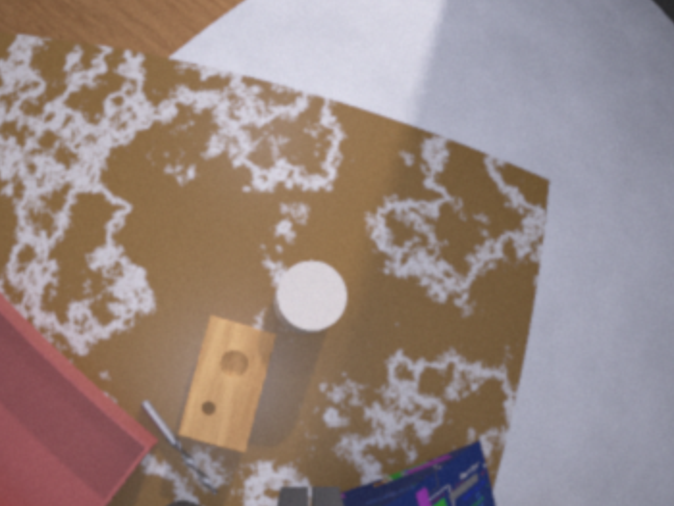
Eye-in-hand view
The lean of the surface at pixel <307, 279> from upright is 90 deg.
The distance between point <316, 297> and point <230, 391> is 6.3 centimetres.
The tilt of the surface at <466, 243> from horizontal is 0 deg.
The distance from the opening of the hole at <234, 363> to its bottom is 0.5 centimetres.
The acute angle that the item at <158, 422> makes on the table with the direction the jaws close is 52 deg.
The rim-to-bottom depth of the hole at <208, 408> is 0.8 centimetres.
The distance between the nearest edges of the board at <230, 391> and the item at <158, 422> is 0.5 centimetres.
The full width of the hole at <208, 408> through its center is 0.7 centimetres.
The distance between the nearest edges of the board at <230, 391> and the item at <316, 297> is 0.8 centimetres.
